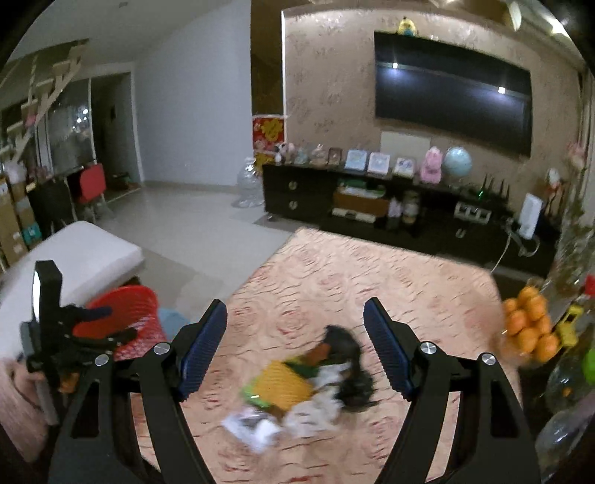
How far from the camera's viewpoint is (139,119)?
8.422 feet

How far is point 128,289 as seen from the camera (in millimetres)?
405

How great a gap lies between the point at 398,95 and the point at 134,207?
292.4cm

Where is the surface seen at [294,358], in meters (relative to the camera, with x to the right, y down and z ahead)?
(-0.002, 0.173, 0.321)

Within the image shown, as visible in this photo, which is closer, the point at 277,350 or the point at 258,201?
the point at 277,350

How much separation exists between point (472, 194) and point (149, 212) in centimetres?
282.2

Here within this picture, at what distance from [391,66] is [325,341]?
165.8 centimetres

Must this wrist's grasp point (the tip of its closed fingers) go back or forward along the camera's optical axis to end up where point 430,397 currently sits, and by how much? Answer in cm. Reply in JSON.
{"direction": "back", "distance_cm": 7.9}

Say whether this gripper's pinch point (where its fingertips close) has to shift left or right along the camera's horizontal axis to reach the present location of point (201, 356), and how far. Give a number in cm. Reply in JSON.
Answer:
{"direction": "left", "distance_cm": 4.1}

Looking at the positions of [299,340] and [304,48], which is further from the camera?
[304,48]

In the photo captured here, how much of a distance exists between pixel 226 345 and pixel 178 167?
114.37 inches

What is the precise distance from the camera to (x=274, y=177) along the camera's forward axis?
153.9 centimetres

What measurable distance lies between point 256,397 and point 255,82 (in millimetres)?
2181

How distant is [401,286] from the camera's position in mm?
499

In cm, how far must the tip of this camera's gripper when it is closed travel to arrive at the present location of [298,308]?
33.6

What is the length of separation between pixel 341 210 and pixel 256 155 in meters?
1.034

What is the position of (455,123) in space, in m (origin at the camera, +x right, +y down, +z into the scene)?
(1.073, -0.819, 1.093)

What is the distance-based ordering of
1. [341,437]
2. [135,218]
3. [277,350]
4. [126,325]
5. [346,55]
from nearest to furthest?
[341,437] → [277,350] → [126,325] → [346,55] → [135,218]

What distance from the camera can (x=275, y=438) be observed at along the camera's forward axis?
0.749 ft

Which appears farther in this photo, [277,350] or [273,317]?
[273,317]

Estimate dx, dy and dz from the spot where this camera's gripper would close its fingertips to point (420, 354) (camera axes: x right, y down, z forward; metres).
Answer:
(0.046, 0.005, -0.059)

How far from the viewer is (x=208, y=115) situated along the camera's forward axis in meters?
2.047

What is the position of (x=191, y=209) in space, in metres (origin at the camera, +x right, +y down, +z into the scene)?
(-1.014, -0.352, 2.060)

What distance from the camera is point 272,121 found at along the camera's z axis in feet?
5.843

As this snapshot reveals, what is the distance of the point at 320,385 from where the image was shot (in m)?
0.293

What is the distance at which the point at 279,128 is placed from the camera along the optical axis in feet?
5.859

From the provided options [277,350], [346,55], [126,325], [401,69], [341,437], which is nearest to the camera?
[341,437]
